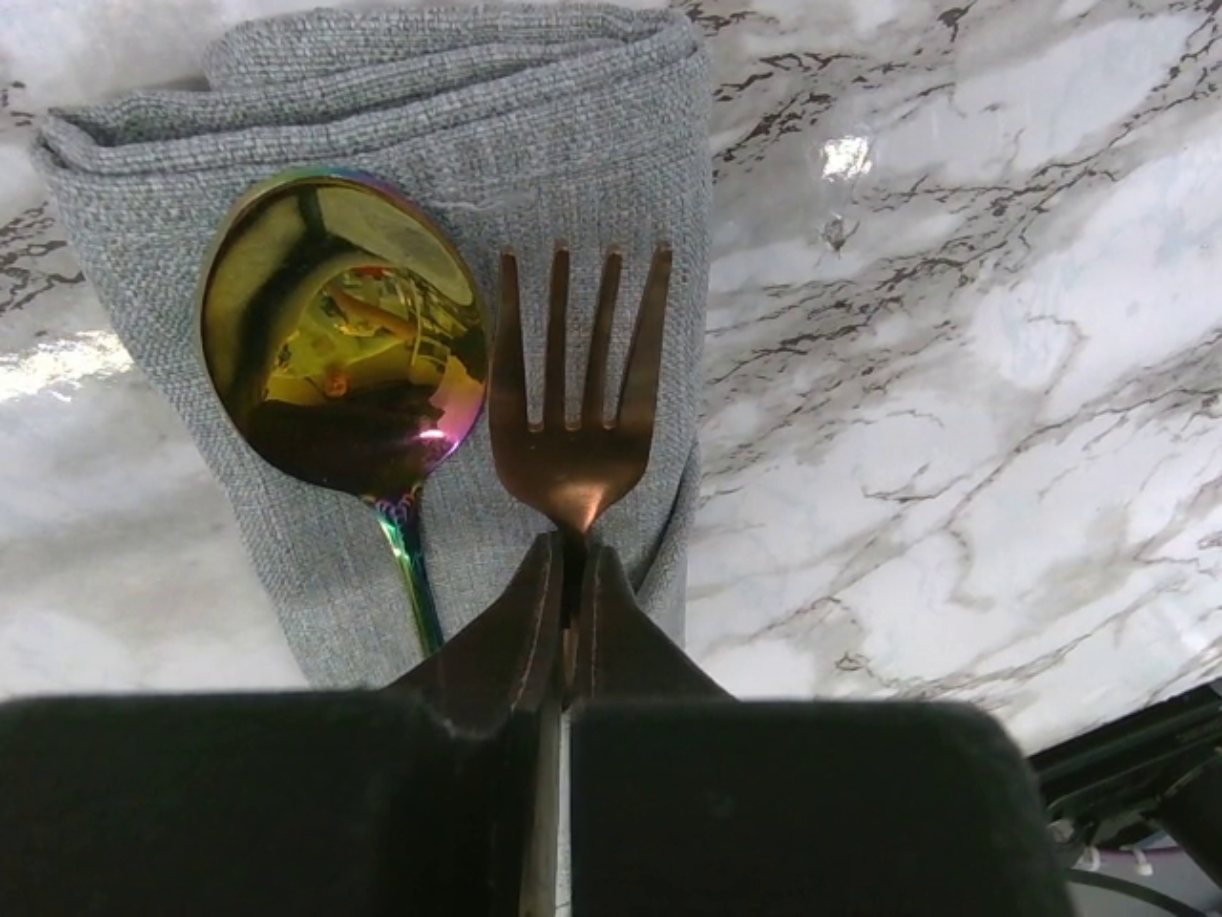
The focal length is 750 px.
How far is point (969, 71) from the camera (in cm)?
14.5
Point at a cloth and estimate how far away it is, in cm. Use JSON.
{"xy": [537, 125], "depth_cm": 11.0}
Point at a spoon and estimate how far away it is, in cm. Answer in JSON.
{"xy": [340, 314], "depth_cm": 11.0}
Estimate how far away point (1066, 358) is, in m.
0.199
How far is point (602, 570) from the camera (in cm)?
12.3
